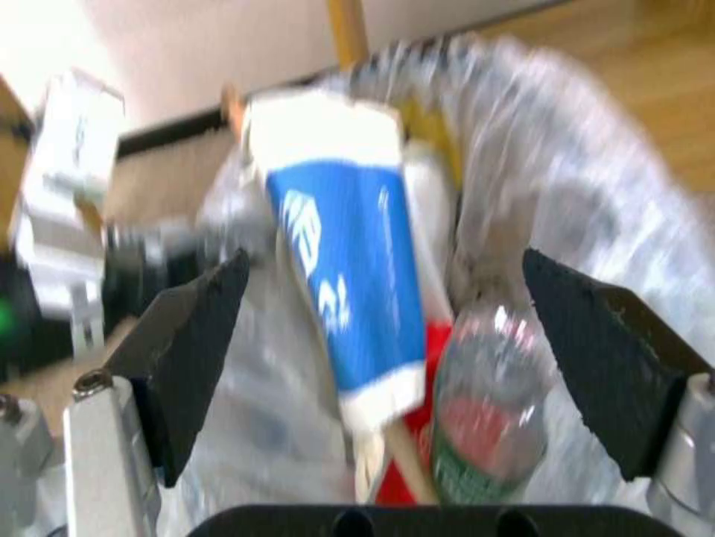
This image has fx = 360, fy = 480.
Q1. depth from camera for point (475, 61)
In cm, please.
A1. 17.4 cm

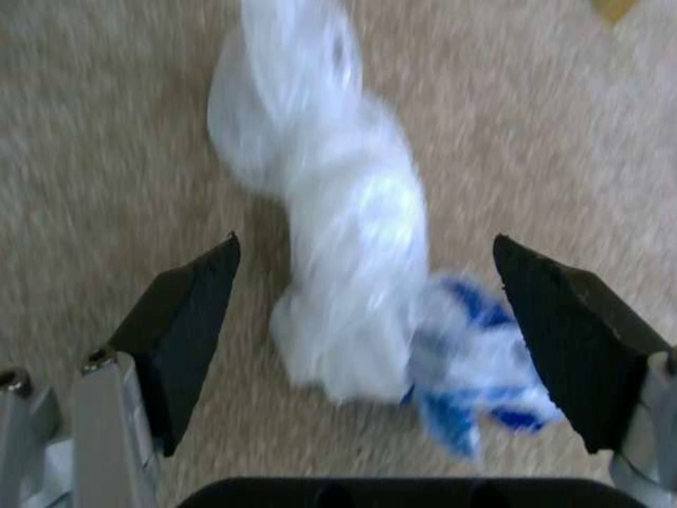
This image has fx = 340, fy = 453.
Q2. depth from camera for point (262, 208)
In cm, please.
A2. 18.5 cm

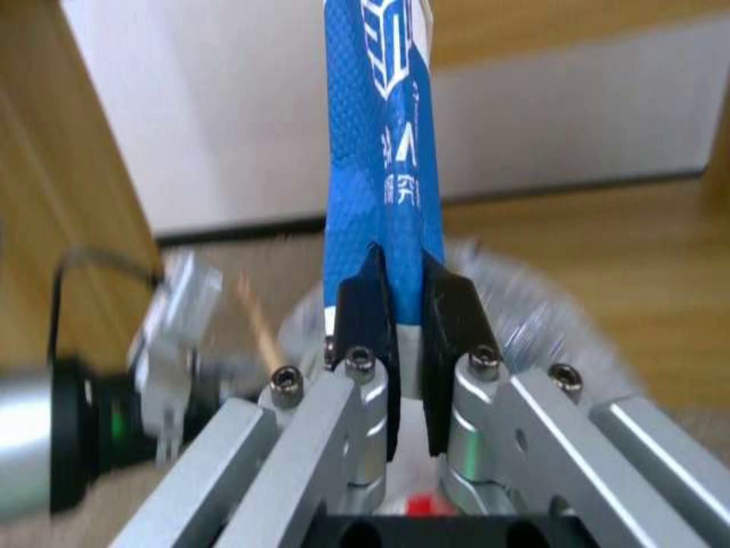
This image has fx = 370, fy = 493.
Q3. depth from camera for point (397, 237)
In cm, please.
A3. 13.4 cm

